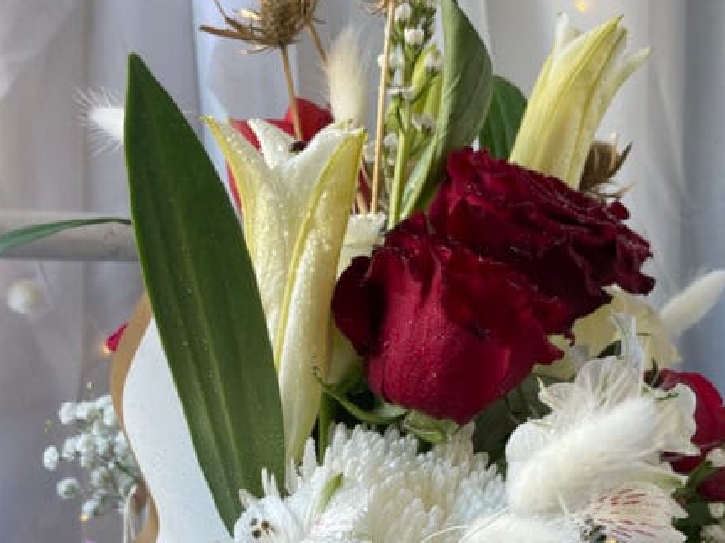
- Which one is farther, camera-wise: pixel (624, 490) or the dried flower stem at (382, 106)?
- The dried flower stem at (382, 106) is farther.
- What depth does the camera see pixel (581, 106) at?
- It's 61.4 centimetres away.
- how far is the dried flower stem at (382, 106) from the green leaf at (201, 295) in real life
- I'd say 10.3 centimetres.
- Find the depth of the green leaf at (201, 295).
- It's roughly 55.4 centimetres from the lens.
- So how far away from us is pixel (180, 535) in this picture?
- The camera is 61.7 centimetres from pixel (180, 535).
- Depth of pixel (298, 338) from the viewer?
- The camera is 56.8 centimetres from pixel (298, 338).
